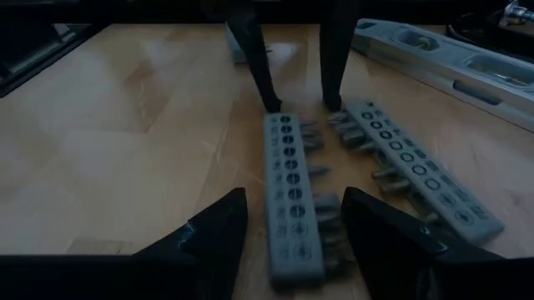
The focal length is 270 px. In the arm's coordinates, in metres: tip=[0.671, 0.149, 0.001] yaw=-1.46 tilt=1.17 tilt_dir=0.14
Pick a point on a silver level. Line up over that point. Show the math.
Silver level: at (450, 67)
Going straight down, the gripper lands at: (296, 197)
Error right in the picture ≈ 0.097 m
Error up in the picture ≈ 0.086 m
Picture right, in the arm's axes = (cos(yaw), sin(yaw)) = (cos(-1.46), sin(-1.46)) = (0.111, -0.994)
Picture up, in the arm's axes = (-sin(yaw), cos(yaw)) = (0.994, 0.111)
Move = error right × picture right + error up × picture up = 0.097 × (0.111, -0.994) + 0.086 × (0.994, 0.111) = (0.096, -0.087) m
New position = tip + move = (0.671, 0.149) + (0.096, -0.087) = (0.767, 0.062) m
Distance to move = √(0.096² + (-0.087)²) = 0.130 m
Lined up already (within 0.02 m)? 0.130 ≥ 0.02, so no
